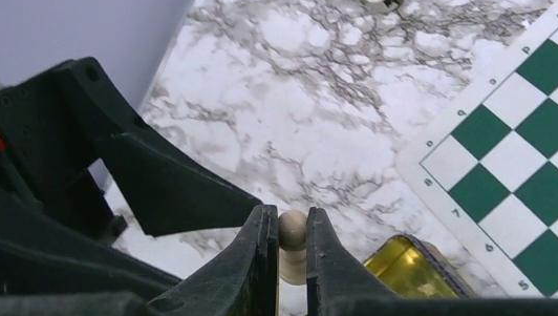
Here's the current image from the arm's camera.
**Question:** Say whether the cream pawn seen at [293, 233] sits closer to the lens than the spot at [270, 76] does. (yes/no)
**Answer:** Yes

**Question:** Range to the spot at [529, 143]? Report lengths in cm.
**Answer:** 34.9 cm

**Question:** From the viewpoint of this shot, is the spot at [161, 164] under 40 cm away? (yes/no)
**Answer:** Yes

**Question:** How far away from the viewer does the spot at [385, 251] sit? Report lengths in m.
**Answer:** 0.347 m

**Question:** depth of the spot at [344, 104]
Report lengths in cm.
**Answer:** 46.6 cm

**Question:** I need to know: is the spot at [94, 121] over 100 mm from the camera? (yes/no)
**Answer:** Yes

